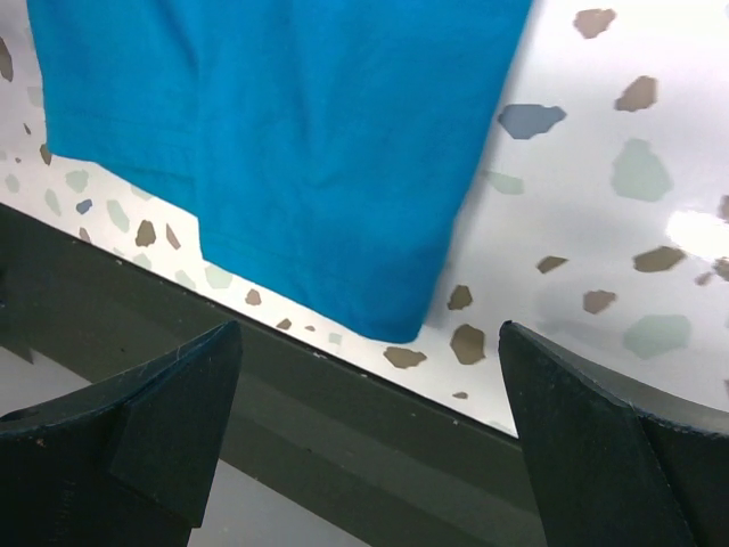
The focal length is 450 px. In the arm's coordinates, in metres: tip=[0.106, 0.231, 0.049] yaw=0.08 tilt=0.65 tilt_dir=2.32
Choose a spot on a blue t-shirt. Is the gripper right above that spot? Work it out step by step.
Blue t-shirt: at (317, 128)
Going straight down, the gripper lands at: (404, 299)
Gap right in the image ≈ -0.037 m
Gap up in the image ≈ 0.063 m
Image right, in the arm's axes = (cos(yaw), sin(yaw)) = (cos(0.08), sin(0.08)) = (0.997, 0.080)
Image up, in the arm's axes = (-sin(yaw), cos(yaw)) = (-0.080, 0.997)
Move = gap right × image right + gap up × image up = -0.037 × (0.997, 0.080) + 0.063 × (-0.080, 0.997) = (-0.042, 0.060) m
Target = tip + move = (0.106, 0.231) + (-0.042, 0.060) = (0.064, 0.291) m
Length of the move = √((-0.042)² + 0.060²) = 0.073 m
Lined up (within 0.02 m)? 0.073 ≥ 0.02, so no
